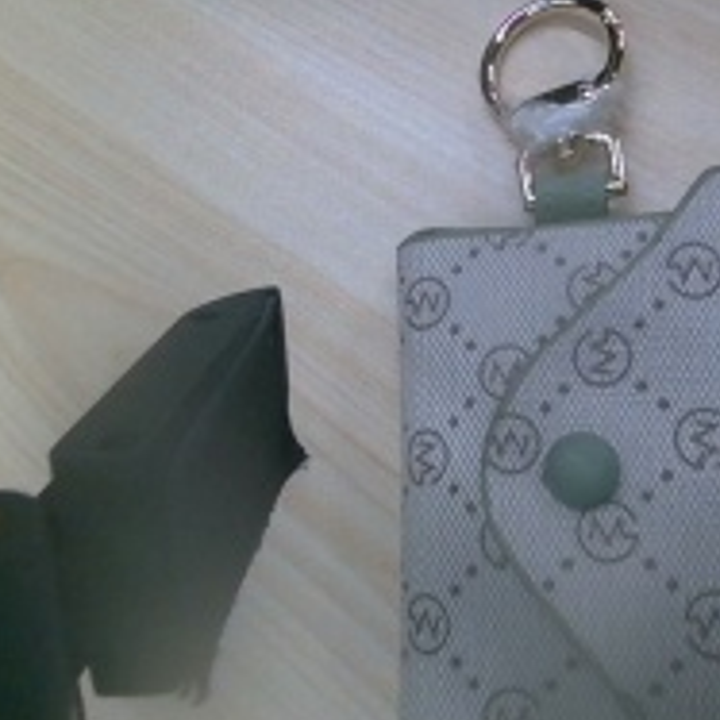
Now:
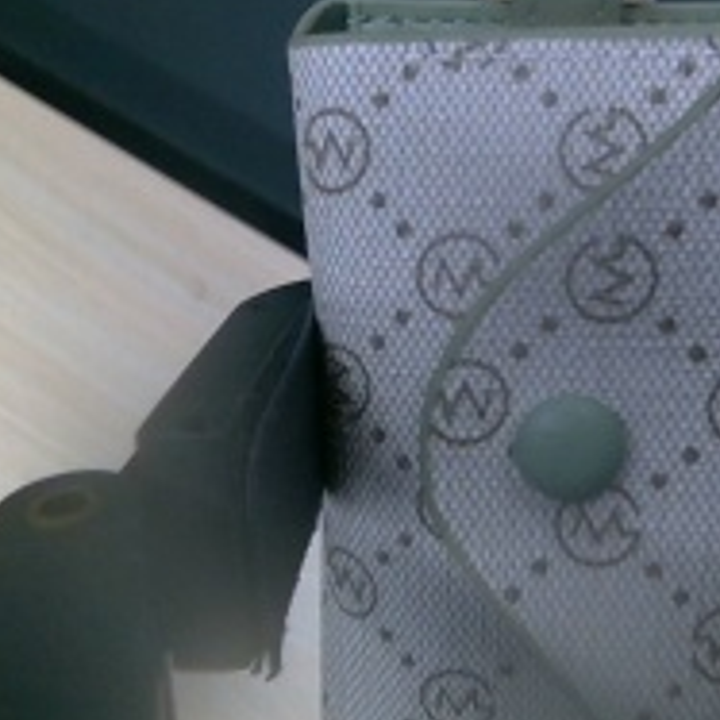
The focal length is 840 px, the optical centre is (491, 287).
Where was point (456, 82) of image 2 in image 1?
moved
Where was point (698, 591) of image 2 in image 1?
moved
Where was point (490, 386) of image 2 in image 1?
moved
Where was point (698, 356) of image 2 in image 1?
moved
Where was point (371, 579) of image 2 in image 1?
moved
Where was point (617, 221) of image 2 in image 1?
moved
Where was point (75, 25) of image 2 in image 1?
out of view
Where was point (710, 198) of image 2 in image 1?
moved
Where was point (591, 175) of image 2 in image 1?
moved
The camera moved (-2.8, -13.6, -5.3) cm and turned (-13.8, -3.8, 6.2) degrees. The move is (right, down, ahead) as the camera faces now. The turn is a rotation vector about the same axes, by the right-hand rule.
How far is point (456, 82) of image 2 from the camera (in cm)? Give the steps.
Same point in image 1: it moved, so can't triangulate
Estimated depth ~ 7.0 cm
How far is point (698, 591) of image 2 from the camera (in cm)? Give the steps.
Same point in image 1: it moved, so can't triangulate
Estimated depth ~ 7.7 cm
